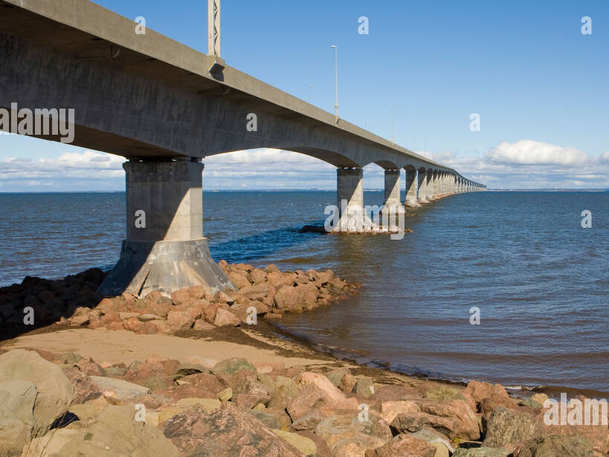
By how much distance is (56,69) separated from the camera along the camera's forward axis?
45.3ft

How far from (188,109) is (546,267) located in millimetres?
16741

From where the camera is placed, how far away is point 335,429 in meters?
7.14

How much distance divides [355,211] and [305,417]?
4027cm

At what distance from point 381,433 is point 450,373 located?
5465 millimetres

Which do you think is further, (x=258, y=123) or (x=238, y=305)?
(x=258, y=123)

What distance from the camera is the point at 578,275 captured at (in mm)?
24950

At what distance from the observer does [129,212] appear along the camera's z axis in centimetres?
1949

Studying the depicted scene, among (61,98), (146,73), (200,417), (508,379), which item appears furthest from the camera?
(146,73)

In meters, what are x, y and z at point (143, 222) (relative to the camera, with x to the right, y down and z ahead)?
(-4.50, -0.16, 19.20)

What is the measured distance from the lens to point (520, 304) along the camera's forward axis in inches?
743

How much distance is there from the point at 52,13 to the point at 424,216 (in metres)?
59.6

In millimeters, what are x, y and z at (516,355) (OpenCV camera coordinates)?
(4409, 2637, 13349)

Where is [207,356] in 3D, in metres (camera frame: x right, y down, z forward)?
(-1.89, 2.52, 13.11)

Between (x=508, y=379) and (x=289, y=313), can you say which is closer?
(x=508, y=379)

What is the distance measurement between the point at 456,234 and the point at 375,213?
27.2 metres

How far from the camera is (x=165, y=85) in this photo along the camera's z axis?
58.4 feet

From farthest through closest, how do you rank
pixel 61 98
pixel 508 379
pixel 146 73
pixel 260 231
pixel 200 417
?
pixel 260 231, pixel 146 73, pixel 61 98, pixel 508 379, pixel 200 417

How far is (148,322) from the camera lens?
15.8 meters

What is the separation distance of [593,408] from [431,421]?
283 cm

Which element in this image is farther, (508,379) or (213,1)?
(213,1)

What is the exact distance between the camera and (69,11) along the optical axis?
12191 mm

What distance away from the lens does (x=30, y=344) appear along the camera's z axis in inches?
546
